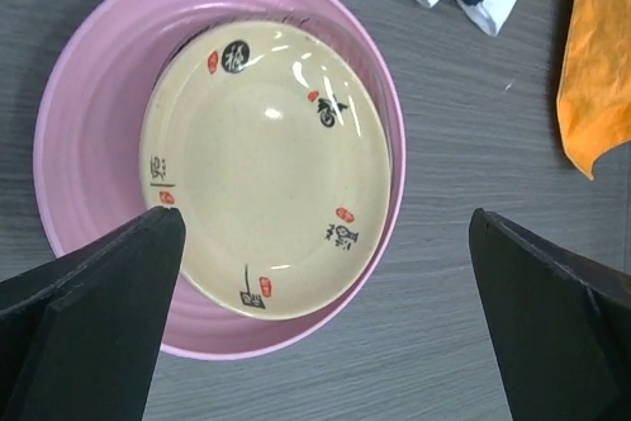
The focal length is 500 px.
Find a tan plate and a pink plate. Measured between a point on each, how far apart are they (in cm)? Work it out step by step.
Tan plate: pixel (262, 143), depth: about 26.9 cm
Pink plate: pixel (108, 70), depth: about 22.1 cm
Difference across the image: about 7.0 cm
Depth difference = 26.9 - 22.1 = 4.8 cm
Total distance = sqrt(difference across the image^2 + depth difference^2) = sqrt(7.0^2 + 4.8^2) = 8.5 cm
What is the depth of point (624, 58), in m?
0.429
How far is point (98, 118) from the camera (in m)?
0.221
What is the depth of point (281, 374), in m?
0.290
